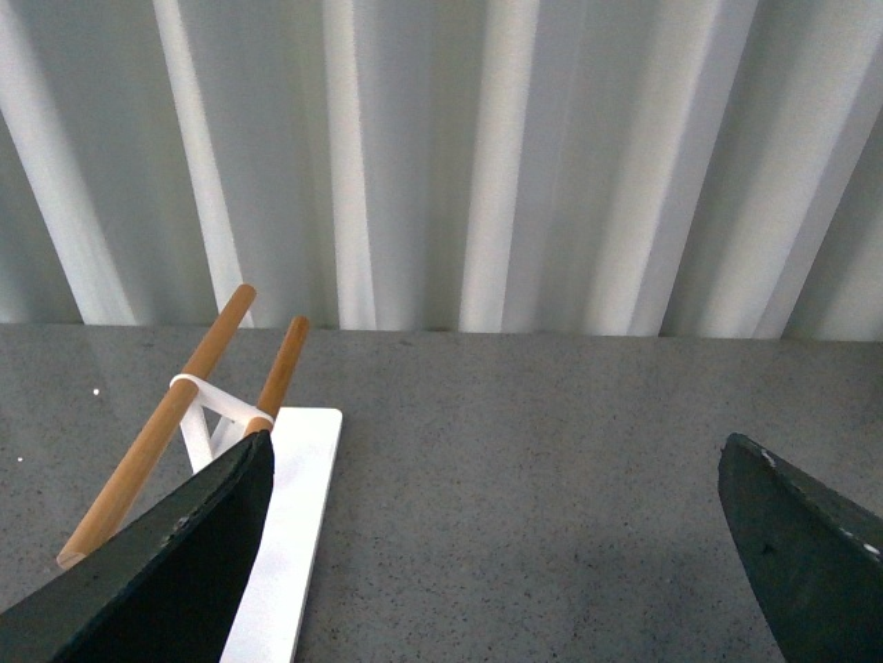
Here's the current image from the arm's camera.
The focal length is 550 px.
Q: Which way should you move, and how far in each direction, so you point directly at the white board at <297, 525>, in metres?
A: left: 0.114 m / down: 0.250 m
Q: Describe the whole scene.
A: Two brown rods joined by a white bracket are on the left, next to a flat white board on a dark grey speckled surface. A pale, pleated curtain hangs across the background. Two dark gripper fingers reach in from the lower left and right edges.
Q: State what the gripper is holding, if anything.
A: Nothing; it's open and empty.
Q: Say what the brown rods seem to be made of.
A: The brown rods seem to be made of wood.
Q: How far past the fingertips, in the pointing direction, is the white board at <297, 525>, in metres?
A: 0.205 m
